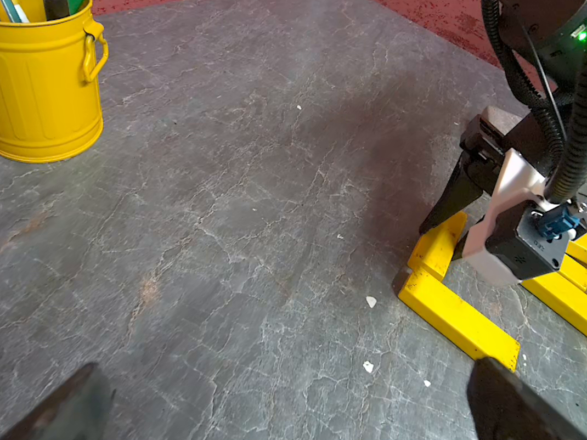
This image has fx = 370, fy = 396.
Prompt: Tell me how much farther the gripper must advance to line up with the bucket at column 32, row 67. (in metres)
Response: 0.199 m or so.

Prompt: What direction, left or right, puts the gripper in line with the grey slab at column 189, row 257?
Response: Left for the grey slab at column 189, row 257.

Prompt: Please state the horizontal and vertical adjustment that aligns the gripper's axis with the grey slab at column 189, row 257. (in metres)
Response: Move the gripper 0.078 m to the left and 0.100 m down.

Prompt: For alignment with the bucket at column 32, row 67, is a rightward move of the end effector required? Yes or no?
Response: No.

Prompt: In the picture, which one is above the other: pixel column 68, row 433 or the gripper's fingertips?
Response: The gripper's fingertips appear above pixel column 68, row 433 in the picture.

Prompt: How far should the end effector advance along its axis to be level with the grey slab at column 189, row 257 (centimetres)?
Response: Around 16.5 cm to go.

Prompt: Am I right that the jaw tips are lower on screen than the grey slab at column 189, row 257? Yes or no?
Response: Yes.

